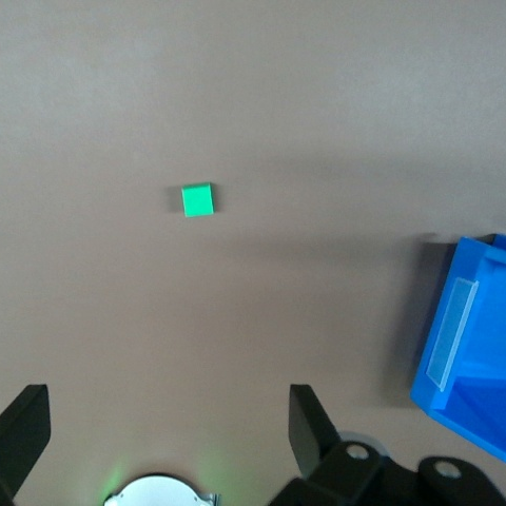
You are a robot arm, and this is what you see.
the green cube broader than 16 millimeters
Answer:
yes
At what distance from the camera does the green cube appear, in millimetres? Roughly is fine. Leave out the unit.
Answer:
493
